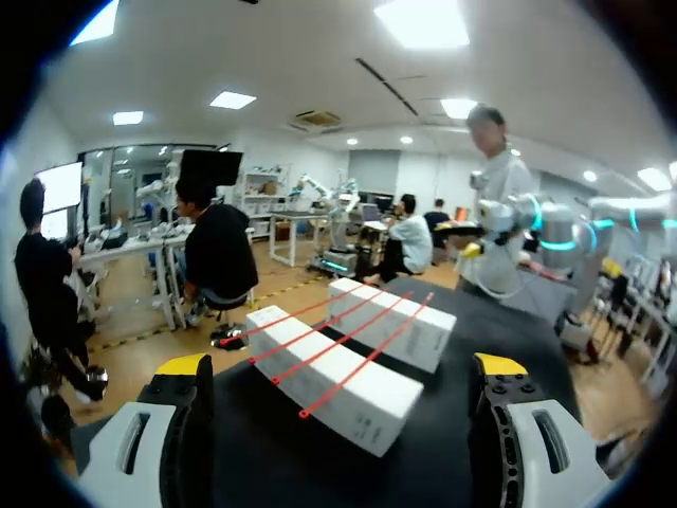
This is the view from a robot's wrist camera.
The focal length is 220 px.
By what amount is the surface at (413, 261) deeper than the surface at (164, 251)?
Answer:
The surface at (413, 261) is farther by 89 cm.
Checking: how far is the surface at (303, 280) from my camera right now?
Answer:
Approximately 278 cm.
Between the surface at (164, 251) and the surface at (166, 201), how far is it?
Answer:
Roughly 124 cm in a straight line.
